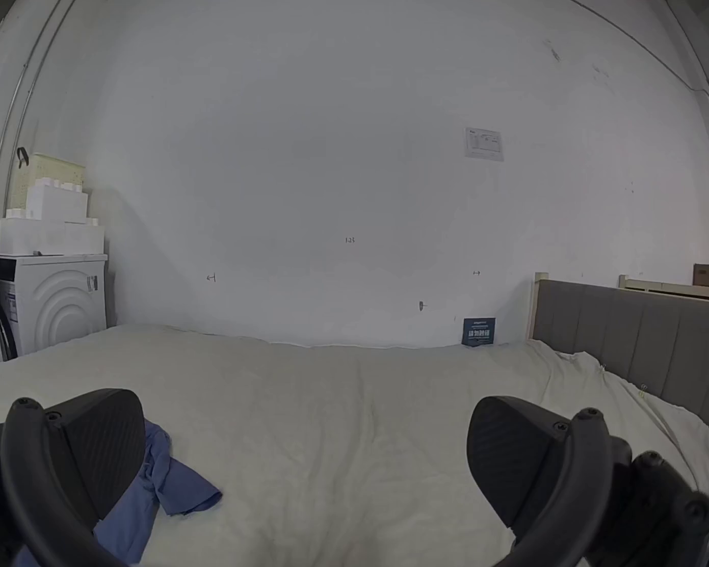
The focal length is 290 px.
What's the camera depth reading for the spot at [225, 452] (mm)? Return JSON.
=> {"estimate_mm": 450}
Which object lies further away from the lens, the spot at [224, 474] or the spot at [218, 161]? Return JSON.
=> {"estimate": "spot at [218, 161]"}
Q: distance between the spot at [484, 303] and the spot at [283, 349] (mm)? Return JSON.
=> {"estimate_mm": 945}
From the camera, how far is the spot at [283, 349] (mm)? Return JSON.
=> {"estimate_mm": 1087}
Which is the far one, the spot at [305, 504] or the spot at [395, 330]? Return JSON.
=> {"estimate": "spot at [395, 330]"}
